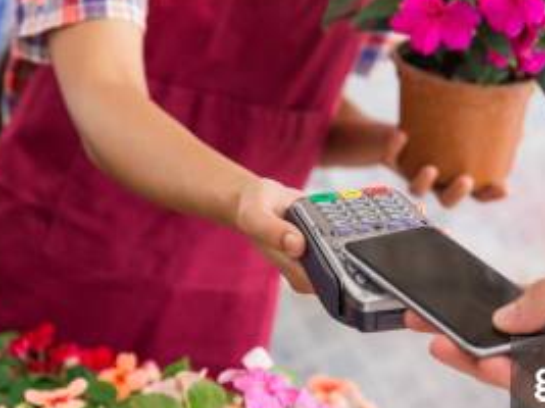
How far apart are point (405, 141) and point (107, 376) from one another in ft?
1.50

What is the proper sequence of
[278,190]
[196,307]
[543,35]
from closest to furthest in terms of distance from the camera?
[278,190], [543,35], [196,307]

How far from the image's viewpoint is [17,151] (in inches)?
59.3

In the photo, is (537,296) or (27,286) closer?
(537,296)

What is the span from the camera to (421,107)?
4.53ft

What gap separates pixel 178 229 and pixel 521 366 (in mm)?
722

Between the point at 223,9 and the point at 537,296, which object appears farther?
the point at 223,9

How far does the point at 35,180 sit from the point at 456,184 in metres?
0.49

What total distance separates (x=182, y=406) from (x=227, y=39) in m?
0.48

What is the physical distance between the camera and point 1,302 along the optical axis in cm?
151

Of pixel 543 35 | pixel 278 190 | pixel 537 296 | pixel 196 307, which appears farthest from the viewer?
pixel 196 307

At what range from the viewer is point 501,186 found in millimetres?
1435

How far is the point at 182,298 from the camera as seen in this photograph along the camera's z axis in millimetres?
1520

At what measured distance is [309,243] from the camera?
95 cm

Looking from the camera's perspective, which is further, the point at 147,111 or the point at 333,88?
the point at 333,88

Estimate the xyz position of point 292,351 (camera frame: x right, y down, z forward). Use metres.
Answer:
(0.04, 0.28, 2.40)

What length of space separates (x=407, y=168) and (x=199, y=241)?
264 mm

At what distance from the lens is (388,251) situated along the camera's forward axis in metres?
0.90

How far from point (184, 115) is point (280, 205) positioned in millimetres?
451

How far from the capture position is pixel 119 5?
122cm

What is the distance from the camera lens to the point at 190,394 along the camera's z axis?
3.47 ft

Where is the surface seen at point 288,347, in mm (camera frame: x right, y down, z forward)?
(31, 276, 2398)

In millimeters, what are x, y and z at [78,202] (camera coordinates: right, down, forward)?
(-223, -1, 1480)
